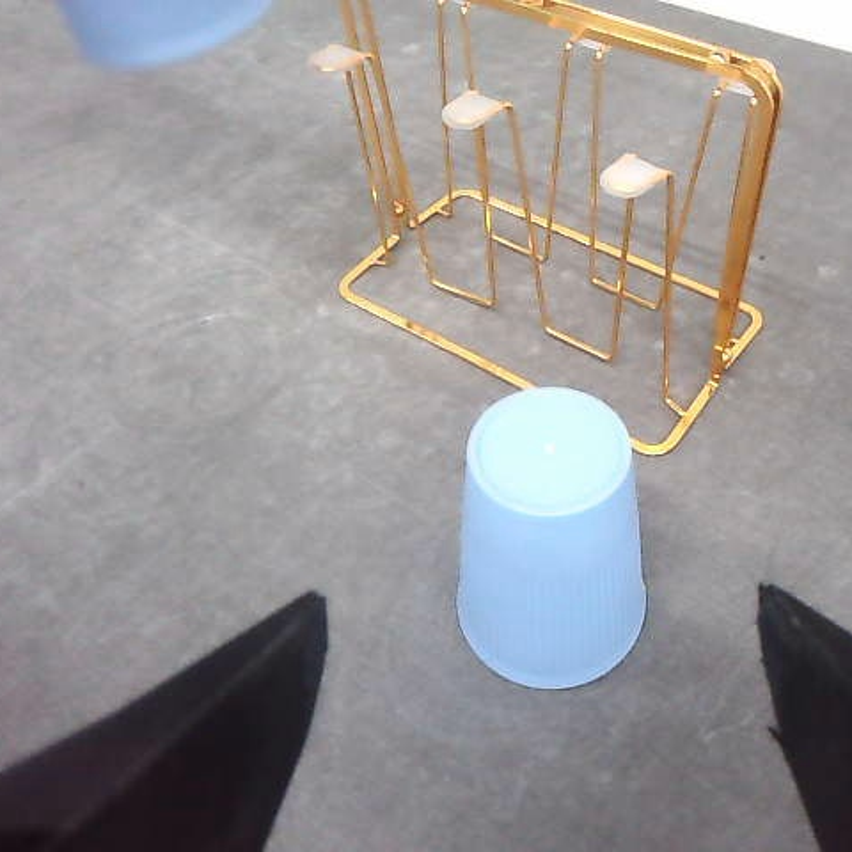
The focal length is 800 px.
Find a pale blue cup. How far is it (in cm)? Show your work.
Pixel: (552, 590)
Edge pixels: (462, 537), (638, 537)
Span in the image = 638 − 462 = 176 px
Physical span ≈ 6.4 cm
Distance = focal length × physical span / span in the image = 800 × 6.4 / 176 = 29.1 cm
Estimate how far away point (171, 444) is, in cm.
40.9
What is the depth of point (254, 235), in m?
0.518
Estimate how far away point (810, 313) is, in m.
0.466
